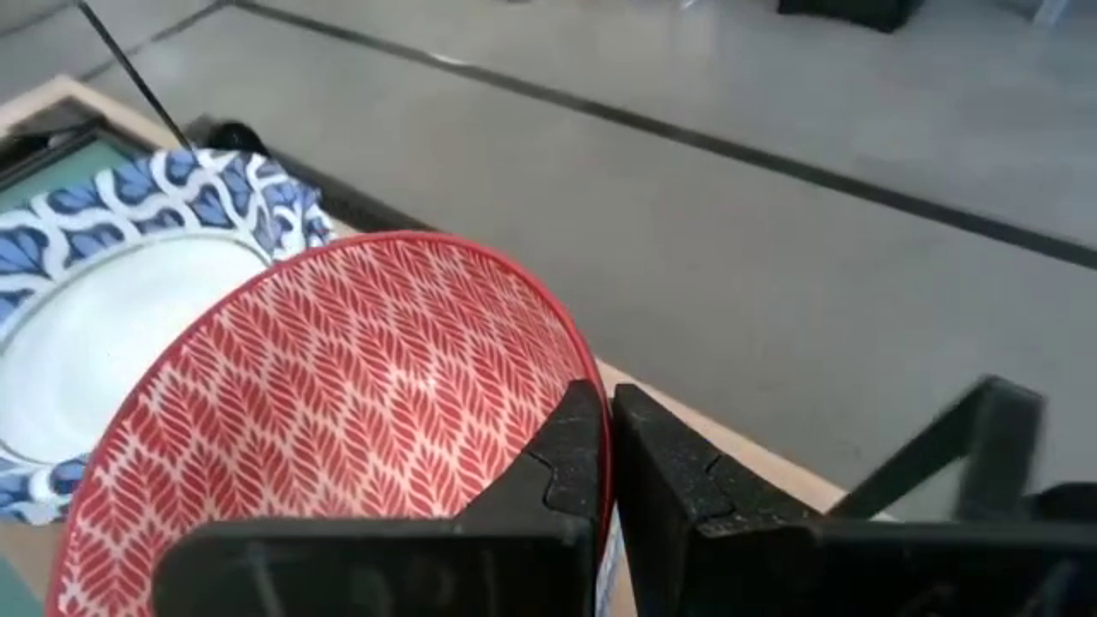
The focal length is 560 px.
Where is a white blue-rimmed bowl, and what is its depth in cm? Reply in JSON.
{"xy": [180, 196], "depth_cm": 30.7}
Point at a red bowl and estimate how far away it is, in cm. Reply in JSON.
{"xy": [352, 395], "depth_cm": 15.5}
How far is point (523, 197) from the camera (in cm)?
178.4
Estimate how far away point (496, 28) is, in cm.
254.6
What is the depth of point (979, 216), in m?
1.622
